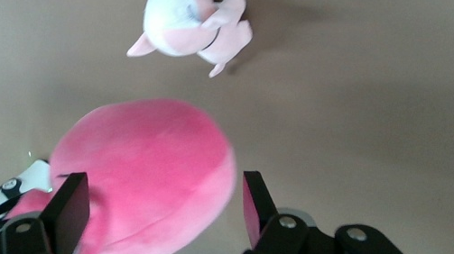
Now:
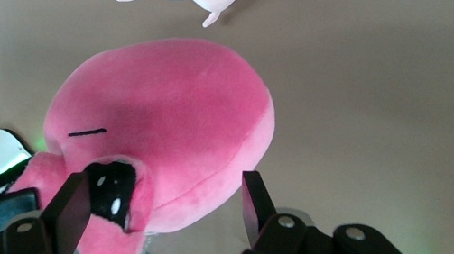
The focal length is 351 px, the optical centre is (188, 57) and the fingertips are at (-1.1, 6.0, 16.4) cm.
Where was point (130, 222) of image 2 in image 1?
[81, 252]
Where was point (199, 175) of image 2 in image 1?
[148, 219]
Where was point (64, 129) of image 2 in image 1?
[56, 170]
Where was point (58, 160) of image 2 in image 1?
[45, 195]
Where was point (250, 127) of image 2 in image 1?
[199, 182]
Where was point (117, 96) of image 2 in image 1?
[93, 148]
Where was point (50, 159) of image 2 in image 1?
[39, 194]
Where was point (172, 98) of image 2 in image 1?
[133, 153]
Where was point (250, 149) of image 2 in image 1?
[199, 200]
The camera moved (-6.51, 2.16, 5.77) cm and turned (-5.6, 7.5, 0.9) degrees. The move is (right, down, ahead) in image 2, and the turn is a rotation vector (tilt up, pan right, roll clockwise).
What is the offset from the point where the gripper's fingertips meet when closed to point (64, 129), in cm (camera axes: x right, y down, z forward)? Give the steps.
Match in image 1: (56, 170)
Lens distortion: small
With the camera's turn undone = (56, 170) rotated by (5.6, -7.5, -0.9) degrees = (7, 141)
Shift in x = 7 - 64 = -57 px
Pixels from centre = 7 - 188 = -181 px
Depth = (focal length * move right - pixels from centre * move ahead) / shift = (351 * (-6.51) - (-181) * 5.77) / (-57) = (-2285.01 - (-1044.37)) / (-57) = -1240.64 / (-57) = 21.8 cm
Right of the camera = (x - centre x) * depth / focal length = (64 - 188) * 21.8 / 351 = -7.7 cm
Down from the camera = (y - centre y) * depth / focal length = (129 - 57) * 21.8 / 351 = 4.5 cm
From the fingertips = (right, down, depth) - fingertips = (-7.7, 4.5, 21.8) - (-1.1, 6.0, 16.4) = (-6.6, -1.5, 5.4) cm
Between the fingers? no
